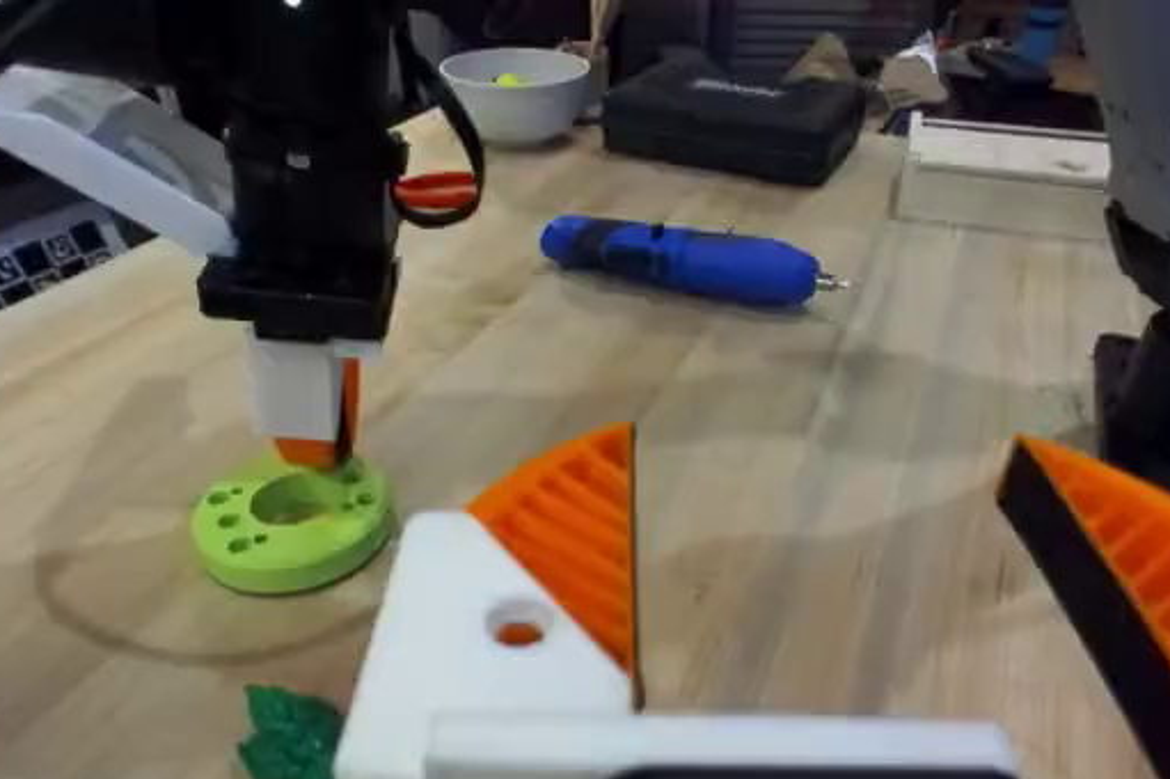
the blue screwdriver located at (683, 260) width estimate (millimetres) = 45
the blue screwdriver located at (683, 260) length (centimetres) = 23
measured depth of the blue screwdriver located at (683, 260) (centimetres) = 58
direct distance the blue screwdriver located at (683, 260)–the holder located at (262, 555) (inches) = 14
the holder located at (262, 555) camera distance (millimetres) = 366
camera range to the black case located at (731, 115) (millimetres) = 775
